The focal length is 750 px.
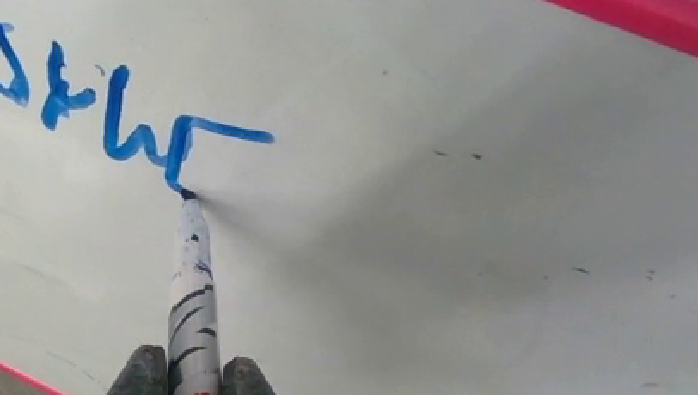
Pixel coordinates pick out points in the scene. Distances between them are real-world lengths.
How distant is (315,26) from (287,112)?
24 mm

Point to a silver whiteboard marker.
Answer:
[196,358]

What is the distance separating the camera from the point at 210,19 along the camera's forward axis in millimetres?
151

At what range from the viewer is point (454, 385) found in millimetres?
220

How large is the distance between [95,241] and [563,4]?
157mm

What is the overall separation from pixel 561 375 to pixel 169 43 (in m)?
0.129

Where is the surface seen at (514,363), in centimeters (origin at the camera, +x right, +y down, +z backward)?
(4.3, 4.4, -20.3)

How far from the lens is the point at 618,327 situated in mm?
182

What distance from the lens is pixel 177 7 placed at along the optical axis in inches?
5.93

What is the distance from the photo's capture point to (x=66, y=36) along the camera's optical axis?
6.53 inches

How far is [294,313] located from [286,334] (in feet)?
0.040

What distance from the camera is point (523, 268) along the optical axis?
177 mm

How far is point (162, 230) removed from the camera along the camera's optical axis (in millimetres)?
211

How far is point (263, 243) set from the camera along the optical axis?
0.200 meters

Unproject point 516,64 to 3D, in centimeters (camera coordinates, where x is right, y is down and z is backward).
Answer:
(2.8, -2.3, -14.0)

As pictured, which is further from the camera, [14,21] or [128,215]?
[128,215]

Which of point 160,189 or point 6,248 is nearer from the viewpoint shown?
point 160,189

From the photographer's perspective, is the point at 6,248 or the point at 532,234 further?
the point at 6,248
